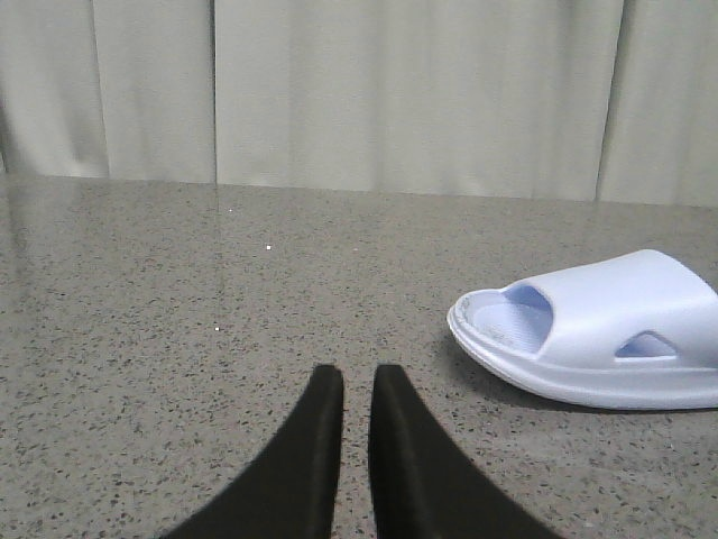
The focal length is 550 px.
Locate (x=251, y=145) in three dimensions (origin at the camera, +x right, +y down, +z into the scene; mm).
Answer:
(-119, -112, 611)

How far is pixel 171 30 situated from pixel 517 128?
0.380m

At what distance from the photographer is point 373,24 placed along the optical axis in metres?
0.580

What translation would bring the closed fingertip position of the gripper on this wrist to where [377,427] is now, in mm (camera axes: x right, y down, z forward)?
(4, 0, -14)

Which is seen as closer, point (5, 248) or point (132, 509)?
point (132, 509)

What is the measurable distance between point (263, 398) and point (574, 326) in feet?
0.509

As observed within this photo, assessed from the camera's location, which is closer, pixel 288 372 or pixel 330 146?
pixel 288 372

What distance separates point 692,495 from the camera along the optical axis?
0.225 meters

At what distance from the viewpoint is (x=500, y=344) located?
26.8 cm

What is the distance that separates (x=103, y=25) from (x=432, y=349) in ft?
1.560

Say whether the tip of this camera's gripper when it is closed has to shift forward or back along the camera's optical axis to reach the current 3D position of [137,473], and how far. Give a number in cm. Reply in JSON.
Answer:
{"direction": "forward", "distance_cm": 10.6}

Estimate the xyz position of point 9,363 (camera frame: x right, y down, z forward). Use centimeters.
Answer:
(-18.2, 6.0, 29.0)

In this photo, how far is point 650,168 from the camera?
632mm

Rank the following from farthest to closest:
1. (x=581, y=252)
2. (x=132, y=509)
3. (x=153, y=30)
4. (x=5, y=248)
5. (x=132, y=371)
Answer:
(x=153, y=30), (x=581, y=252), (x=5, y=248), (x=132, y=371), (x=132, y=509)

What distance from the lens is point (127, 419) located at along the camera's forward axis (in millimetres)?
253

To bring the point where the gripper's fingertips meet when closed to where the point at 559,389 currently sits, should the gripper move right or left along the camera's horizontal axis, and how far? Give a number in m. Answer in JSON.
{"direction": "right", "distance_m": 0.095}

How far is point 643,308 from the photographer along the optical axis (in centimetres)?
27.2

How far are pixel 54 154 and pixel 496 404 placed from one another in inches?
22.19

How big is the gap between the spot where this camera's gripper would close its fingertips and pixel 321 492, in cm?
4.7

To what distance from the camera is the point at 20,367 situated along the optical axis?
0.287m

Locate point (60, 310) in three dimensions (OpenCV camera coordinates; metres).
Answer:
(-0.185, 0.039, 0.344)

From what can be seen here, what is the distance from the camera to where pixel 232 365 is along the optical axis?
11.66 inches

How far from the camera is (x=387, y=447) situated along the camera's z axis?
0.088 meters

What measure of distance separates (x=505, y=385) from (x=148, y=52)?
490 millimetres

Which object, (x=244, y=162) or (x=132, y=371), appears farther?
(x=244, y=162)

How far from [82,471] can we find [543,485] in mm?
185

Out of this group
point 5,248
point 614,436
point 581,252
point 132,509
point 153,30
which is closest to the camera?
point 132,509
